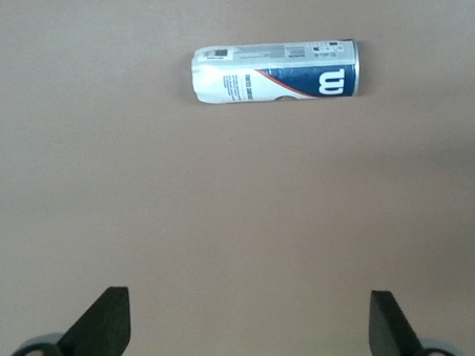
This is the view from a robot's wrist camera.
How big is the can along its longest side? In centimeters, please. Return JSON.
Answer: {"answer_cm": 21.1}
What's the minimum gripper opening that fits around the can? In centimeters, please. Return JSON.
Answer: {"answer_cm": 7.0}
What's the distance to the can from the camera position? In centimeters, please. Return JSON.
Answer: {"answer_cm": 50.6}
